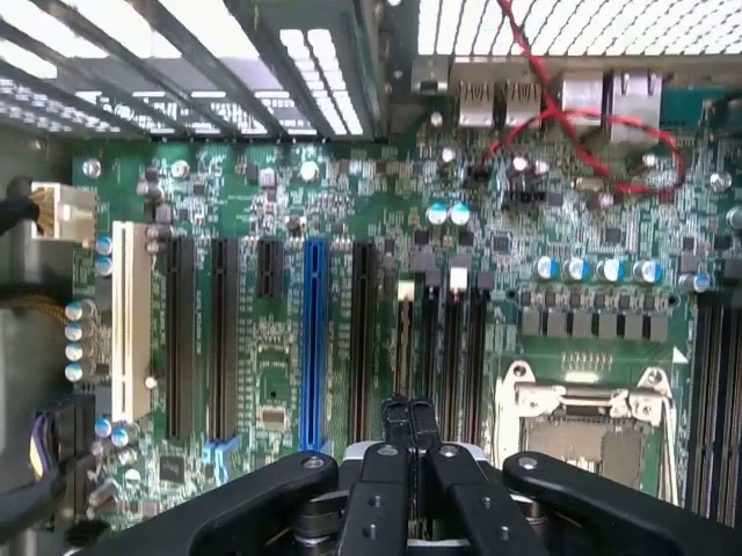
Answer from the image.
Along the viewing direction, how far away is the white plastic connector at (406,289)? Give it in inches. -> I'd say 6.9 in.
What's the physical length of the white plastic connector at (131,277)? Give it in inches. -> It comes to about 3.3 in.
